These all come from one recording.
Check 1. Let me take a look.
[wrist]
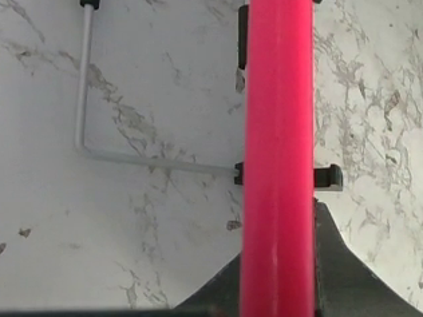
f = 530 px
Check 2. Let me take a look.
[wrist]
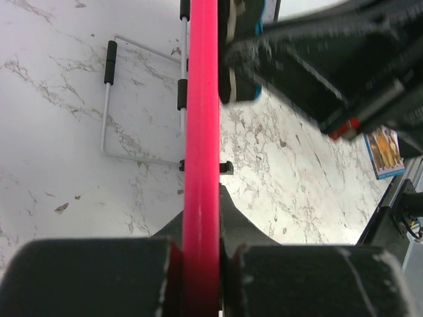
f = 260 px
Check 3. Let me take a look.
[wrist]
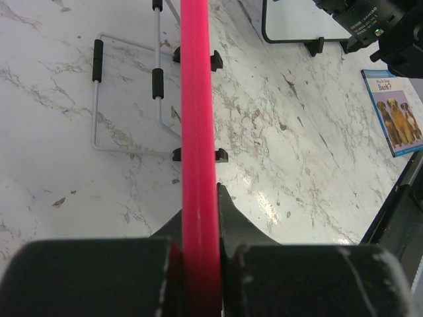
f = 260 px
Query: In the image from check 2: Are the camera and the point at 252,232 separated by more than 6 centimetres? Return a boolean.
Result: True
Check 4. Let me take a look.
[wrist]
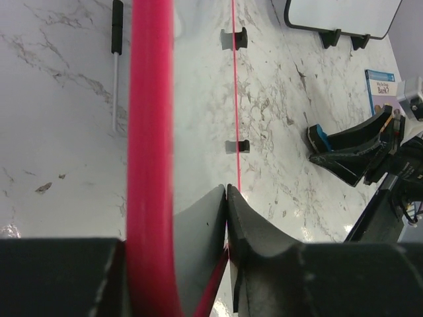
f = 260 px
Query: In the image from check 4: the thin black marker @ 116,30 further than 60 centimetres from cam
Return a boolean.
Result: False
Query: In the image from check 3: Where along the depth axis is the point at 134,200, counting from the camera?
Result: 29.7 centimetres
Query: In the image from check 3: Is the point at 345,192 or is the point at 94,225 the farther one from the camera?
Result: The point at 345,192
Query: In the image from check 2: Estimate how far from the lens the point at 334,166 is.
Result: 54.0 centimetres
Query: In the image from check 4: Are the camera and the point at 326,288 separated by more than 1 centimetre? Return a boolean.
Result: True
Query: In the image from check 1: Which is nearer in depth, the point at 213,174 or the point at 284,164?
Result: The point at 284,164
